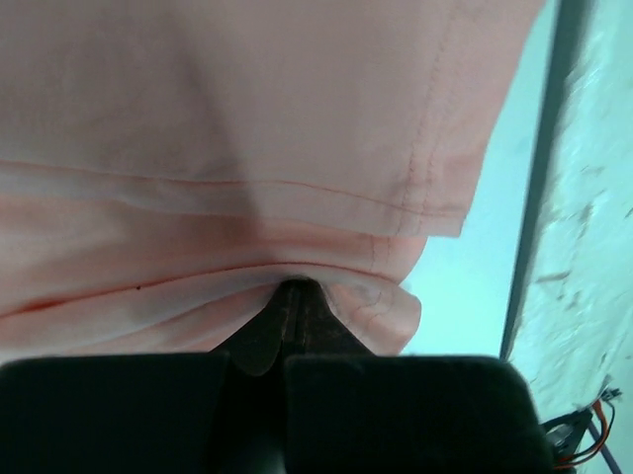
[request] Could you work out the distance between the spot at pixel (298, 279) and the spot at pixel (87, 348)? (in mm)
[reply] 78 mm
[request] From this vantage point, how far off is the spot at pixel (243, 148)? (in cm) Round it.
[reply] 12 cm
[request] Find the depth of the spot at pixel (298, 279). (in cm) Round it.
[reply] 14 cm
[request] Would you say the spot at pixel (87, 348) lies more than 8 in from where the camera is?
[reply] no
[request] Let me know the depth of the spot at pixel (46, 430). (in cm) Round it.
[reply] 3 cm
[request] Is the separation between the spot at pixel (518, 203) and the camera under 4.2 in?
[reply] no
